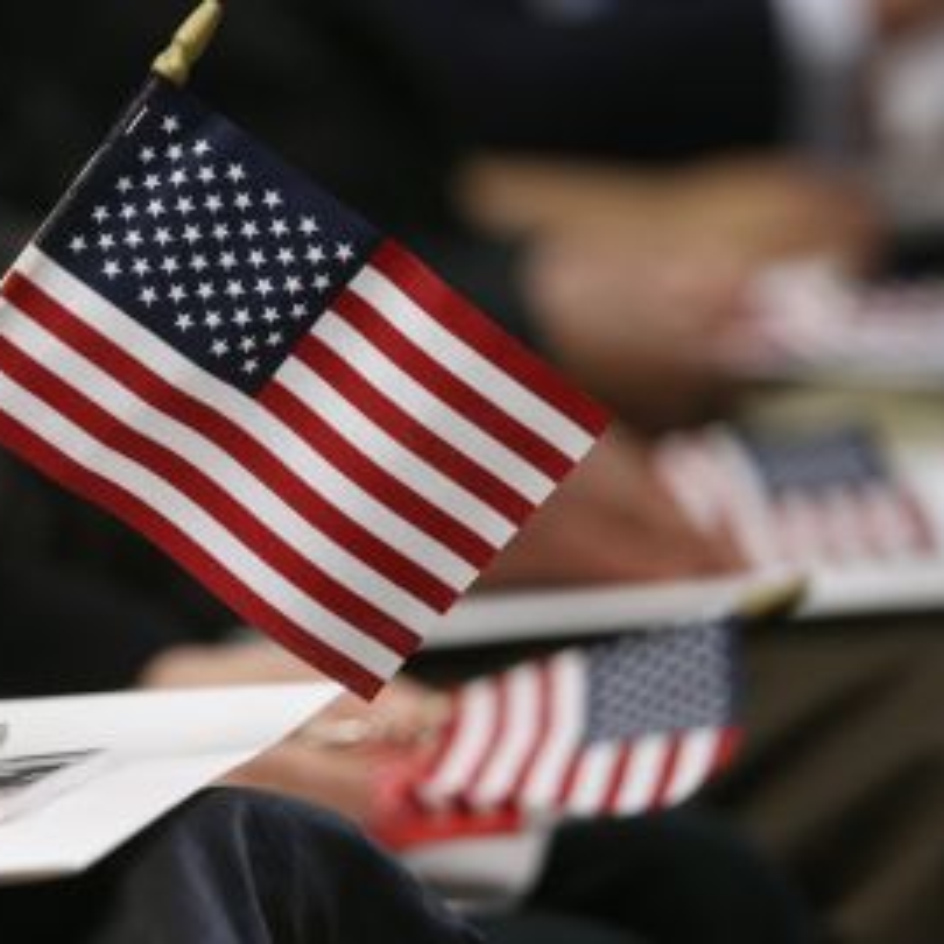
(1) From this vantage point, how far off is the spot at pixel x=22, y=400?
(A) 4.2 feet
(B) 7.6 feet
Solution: (A) 4.2 feet
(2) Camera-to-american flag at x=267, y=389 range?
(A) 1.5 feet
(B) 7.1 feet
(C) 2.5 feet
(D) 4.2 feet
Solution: (D) 4.2 feet
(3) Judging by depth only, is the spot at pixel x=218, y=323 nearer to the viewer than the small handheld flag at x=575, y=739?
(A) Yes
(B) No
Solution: (A) Yes
